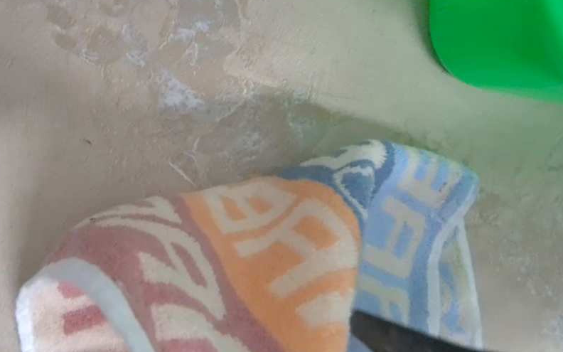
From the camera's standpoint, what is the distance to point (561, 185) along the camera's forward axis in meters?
0.368

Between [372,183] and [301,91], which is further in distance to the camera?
[301,91]

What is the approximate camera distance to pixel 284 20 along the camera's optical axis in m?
0.273

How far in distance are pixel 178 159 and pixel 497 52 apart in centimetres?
17.3

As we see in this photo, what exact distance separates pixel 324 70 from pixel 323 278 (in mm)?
143

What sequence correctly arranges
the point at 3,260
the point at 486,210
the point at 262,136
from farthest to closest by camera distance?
the point at 486,210
the point at 262,136
the point at 3,260

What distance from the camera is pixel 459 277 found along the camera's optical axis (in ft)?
0.917

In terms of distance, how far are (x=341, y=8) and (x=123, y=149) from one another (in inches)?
6.05

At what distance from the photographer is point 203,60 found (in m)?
0.248

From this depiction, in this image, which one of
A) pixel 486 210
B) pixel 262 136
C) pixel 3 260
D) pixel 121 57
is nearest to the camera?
pixel 3 260

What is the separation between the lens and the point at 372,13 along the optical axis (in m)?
0.302

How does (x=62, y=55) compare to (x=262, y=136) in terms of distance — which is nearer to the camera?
(x=62, y=55)

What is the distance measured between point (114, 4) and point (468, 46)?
196 millimetres

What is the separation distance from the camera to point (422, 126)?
31.5 centimetres

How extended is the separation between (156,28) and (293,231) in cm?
12.3

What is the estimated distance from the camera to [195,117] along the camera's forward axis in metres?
0.243

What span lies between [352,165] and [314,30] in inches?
3.62

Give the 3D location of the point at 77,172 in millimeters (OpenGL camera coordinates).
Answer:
(-98, 2, -213)

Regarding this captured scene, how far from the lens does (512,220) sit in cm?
34.5

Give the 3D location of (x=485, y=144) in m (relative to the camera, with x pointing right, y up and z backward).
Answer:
(0.124, 0.021, -0.338)

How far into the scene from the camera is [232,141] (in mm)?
253

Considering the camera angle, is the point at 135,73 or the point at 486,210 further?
the point at 486,210

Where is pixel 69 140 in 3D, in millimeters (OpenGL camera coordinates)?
(-102, 16, -212)
